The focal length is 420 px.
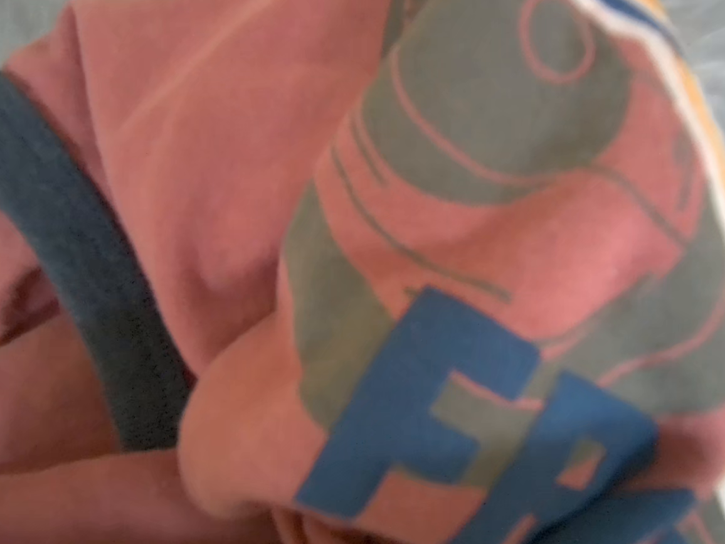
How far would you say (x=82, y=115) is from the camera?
10.4cm

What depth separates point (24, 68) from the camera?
0.108m

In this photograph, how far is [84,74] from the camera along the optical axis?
0.102 metres

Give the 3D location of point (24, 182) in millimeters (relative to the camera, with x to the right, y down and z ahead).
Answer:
(-75, -19, 101)

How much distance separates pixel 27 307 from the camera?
0.124 metres

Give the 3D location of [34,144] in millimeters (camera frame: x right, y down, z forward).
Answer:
(-74, -27, 102)

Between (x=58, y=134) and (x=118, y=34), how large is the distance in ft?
0.086

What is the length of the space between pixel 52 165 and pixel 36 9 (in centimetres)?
8.8

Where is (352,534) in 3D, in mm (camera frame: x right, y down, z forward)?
(-1, 32, 54)

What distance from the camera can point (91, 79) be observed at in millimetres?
99

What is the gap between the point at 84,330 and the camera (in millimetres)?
101

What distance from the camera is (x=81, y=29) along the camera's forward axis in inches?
4.01

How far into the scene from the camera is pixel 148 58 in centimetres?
9.6

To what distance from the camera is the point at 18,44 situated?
0.153 m
